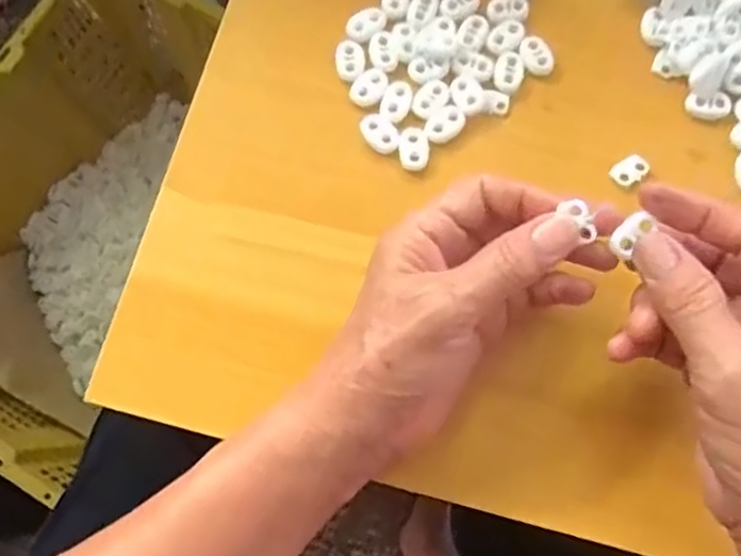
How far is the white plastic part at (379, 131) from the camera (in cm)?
35.7
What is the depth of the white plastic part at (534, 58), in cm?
37.0
